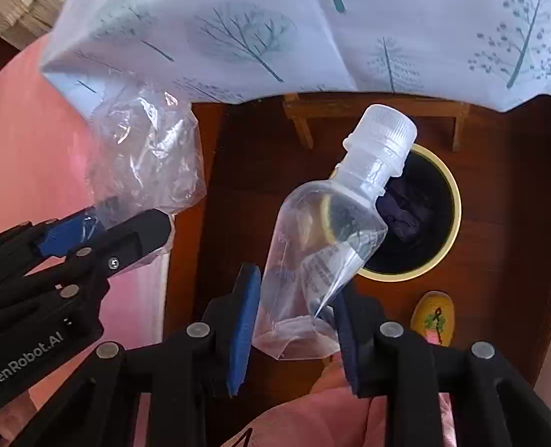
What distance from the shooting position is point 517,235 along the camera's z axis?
59.5 centimetres

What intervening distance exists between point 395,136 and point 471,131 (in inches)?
28.35

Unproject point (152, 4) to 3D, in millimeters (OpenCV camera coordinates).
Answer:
(-91, -151, 165)

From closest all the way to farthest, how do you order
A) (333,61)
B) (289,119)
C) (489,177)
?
(333,61), (489,177), (289,119)

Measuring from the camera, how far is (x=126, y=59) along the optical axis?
239 millimetres

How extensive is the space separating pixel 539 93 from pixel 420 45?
13.6cm

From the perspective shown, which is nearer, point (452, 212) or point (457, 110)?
point (452, 212)

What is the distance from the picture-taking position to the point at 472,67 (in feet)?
0.60

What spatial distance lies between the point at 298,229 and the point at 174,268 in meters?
0.66

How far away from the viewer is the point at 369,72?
23.3cm

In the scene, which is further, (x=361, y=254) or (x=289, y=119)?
(x=289, y=119)

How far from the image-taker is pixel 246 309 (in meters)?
0.10

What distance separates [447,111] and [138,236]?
2.076 ft

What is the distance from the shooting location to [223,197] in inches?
35.56

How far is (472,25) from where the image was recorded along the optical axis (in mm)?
138

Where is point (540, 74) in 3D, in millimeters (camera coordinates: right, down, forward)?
(216, -115, 158)

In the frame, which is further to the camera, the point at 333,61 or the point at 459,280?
the point at 459,280

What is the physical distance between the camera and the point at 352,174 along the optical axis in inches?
4.66

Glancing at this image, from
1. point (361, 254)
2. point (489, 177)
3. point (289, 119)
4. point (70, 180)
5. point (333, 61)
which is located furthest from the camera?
point (289, 119)

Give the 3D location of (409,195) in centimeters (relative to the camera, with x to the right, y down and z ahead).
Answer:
(30.1, -5.8, 64.7)

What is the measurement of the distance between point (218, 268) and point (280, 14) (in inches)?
31.38

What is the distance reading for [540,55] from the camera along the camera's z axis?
0.14 metres

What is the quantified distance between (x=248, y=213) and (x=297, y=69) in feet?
2.11
